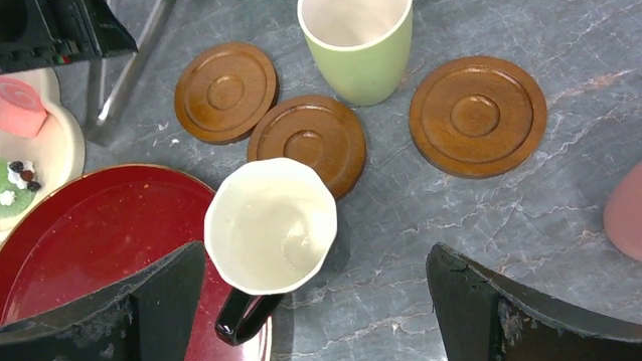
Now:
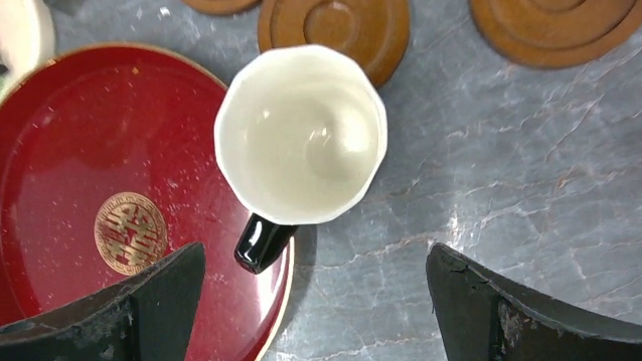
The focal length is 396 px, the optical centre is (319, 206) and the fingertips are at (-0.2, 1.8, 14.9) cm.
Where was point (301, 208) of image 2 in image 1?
[274, 284]
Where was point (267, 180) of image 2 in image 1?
[246, 263]
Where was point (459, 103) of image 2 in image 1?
[410, 205]
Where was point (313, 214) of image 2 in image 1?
[284, 286]
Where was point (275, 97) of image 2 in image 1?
[255, 197]
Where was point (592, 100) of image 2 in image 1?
[514, 200]
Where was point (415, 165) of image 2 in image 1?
[377, 258]
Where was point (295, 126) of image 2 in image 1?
[273, 224]
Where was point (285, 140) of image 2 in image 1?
[264, 235]
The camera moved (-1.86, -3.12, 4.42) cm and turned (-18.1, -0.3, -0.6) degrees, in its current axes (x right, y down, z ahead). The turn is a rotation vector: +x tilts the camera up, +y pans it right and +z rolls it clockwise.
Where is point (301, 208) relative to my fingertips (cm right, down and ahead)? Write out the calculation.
Same point in image 1: (274, 284)
Lens distortion: small
Corrected for the turn = (274, 284) rotated by (18.1, 0.3, 0.6) degrees = (276, 157)
Disparity in y = 157 - 208 = -51 px
Pixels from centre = 157 - 206 = -49 px
Depth = (focal length * move down - pixels from centre * move ahead) / disparity = (396 * (-3.12) - (-49) * 4.42) / (-51) = (-1235.52 - (-216.58)) / (-51) = -1018.94 / (-51) = 20.0 cm
Right of the camera = (x - centre x) * depth / focal length = (301 - 319) * 20.0 / 396 = -0.9 cm
Down from the camera = (y - centre y) * depth / focal length = (208 - 206) * 20.0 / 396 = 0.1 cm
From the fingertips = (right, down, depth) - fingertips = (-0.9, 0.1, 20.0) - (-0.2, 1.8, 14.9) = (-0.7, -1.7, 5.1) cm
Is that point where the fingertips would close? no
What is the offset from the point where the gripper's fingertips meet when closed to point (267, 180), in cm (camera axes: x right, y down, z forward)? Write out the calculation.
Same point in image 1: (246, 263)
Lens distortion: small
Corrected for the turn = (246, 263) rotated by (18.1, 0.3, 0.6) degrees = (248, 136)
Disparity in y = 136 - 180 = -44 px
Pixels from centre = 136 - 206 = -70 px
Depth = (focal length * move down - pixels from centre * move ahead) / disparity = (396 * (-3.12) - (-70) * 4.42) / (-44) = (-1235.52 - (-309.4)) / (-44) = -926.12 / (-44) = 21.0 cm
Right of the camera = (x - centre x) * depth / focal length = (267 - 319) * 21.0 / 396 = -2.8 cm
Down from the camera = (y - centre y) * depth / focal length = (180 - 206) * 21.0 / 396 = -1.4 cm
From the fingertips = (right, down, depth) - fingertips = (-2.8, -1.4, 21.0) - (-0.2, 1.8, 14.9) = (-2.6, -3.2, 6.1) cm
Is that point where the fingertips would close? no
